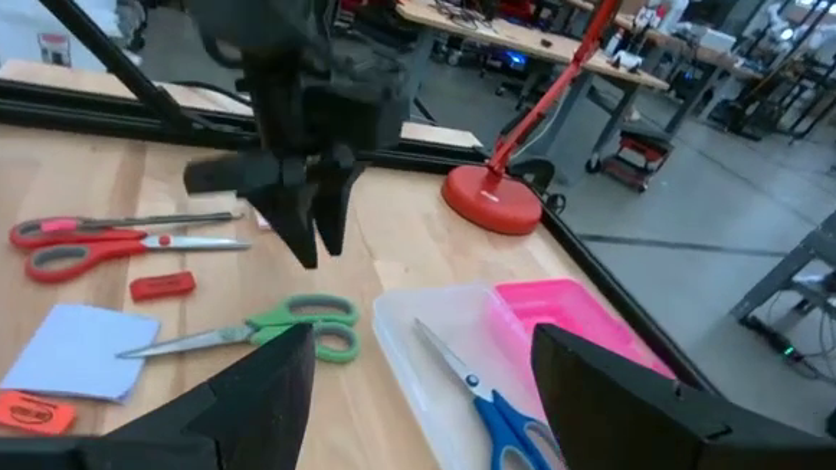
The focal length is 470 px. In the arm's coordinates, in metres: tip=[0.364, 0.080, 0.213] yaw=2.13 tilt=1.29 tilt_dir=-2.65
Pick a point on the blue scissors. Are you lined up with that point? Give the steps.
Blue scissors: pixel (508, 424)
Where the gripper would land if lowered vertically: below the image
Offset right in the image: about 0.151 m
Offset up in the image: about 0.139 m
Image right, in the arm's axes = (cos(yaw), sin(yaw)) = (cos(2.13), sin(2.13)) = (-0.531, 0.848)
Image up, in the arm's axes = (-sin(yaw), cos(yaw)) = (-0.848, -0.531)
Move = offset right * image right + offset up * image up = 0.151 * (-0.531, 0.848) + 0.139 * (-0.848, -0.531) = (-0.198, 0.054) m
Goal = tip + move = (0.364, 0.080) + (-0.198, 0.054) = (0.166, 0.134) m
Distance to move = sqrt((-0.198)^2 + 0.054^2) = 0.205 m
Lined up (within 0.02 m)? 0.205 >= 0.02, so no
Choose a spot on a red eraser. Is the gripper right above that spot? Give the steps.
Red eraser: pixel (176, 285)
Where the gripper would land if lowered vertically: below the image
Offset right in the image: about -0.135 m
Offset up in the image: about 0.222 m
Image right, in the arm's axes = (cos(yaw), sin(yaw)) = (cos(2.13), sin(2.13)) = (-0.531, 0.848)
Image up, in the arm's axes = (-sin(yaw), cos(yaw)) = (-0.848, -0.531)
Move = offset right * image right + offset up * image up = -0.135 * (-0.531, 0.848) + 0.222 * (-0.848, -0.531) = (-0.117, -0.232) m
Goal = tip + move = (0.364, 0.080) + (-0.117, -0.232) = (0.247, -0.152) m
Distance to move = sqrt((-0.117)^2 + (-0.232)^2) = 0.260 m
Lined up (within 0.02 m)? 0.260 >= 0.02, so no
